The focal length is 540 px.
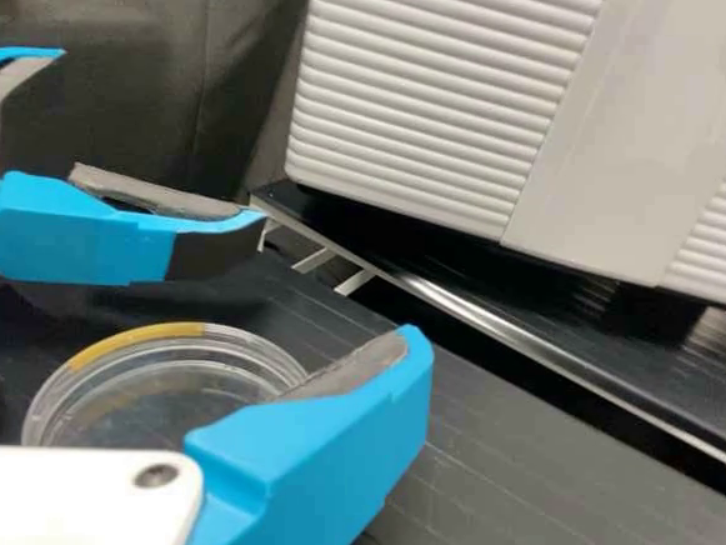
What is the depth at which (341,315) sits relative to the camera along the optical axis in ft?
0.918

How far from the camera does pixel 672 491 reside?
23.0 centimetres

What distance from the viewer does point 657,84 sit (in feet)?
0.787

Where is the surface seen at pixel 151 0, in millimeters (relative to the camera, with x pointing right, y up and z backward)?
(-181, 234, -475)

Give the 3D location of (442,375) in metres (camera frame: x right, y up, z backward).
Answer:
(0.038, -0.049, -0.258)

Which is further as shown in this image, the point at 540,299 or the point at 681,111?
the point at 540,299

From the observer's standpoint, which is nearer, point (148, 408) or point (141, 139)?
point (148, 408)

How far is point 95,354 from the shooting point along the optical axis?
200mm

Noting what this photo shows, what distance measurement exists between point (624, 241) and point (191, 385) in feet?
0.718

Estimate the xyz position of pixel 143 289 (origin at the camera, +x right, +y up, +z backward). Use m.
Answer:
(-0.105, -0.008, -0.262)

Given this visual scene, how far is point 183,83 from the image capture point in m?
0.521

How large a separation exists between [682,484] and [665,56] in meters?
0.183

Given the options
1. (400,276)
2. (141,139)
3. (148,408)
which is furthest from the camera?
(141,139)

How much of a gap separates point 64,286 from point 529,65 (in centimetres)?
23.3

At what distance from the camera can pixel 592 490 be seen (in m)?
0.220

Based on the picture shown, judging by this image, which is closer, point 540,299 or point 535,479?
point 535,479

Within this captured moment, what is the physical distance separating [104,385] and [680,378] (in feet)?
0.937

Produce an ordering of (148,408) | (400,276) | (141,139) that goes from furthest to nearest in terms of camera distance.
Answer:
1. (141,139)
2. (400,276)
3. (148,408)

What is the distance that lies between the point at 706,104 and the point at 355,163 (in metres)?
0.161

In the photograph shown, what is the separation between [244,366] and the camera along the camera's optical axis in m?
0.225

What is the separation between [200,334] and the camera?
8.79 inches

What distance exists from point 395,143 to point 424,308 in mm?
101

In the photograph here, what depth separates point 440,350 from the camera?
27.4cm
